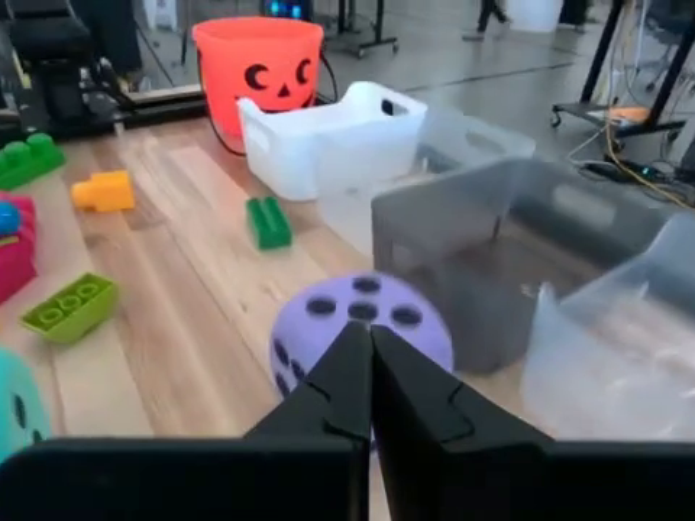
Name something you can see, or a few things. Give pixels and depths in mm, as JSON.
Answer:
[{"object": "purple die", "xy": [322, 327], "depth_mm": 246}]

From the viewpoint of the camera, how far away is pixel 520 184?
461mm

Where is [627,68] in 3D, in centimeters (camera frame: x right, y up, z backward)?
(193.0, 132.4, -333.1)

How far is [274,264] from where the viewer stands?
0.42 metres

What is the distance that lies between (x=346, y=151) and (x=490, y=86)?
383.2cm

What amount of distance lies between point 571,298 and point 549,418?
0.252 ft

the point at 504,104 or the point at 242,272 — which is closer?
the point at 242,272

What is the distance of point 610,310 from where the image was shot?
375 mm

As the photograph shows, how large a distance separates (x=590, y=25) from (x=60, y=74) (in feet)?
20.95

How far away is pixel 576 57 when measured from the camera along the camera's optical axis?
15.898 ft

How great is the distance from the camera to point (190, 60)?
169.31 inches

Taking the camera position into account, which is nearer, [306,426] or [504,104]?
[306,426]

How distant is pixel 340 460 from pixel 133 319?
0.36 m

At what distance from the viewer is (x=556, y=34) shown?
5396 millimetres

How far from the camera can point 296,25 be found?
682mm

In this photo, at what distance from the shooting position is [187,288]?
388 millimetres

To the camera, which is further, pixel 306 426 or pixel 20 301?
pixel 20 301

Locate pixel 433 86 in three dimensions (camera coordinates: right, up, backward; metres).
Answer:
(0.695, 1.418, -3.870)
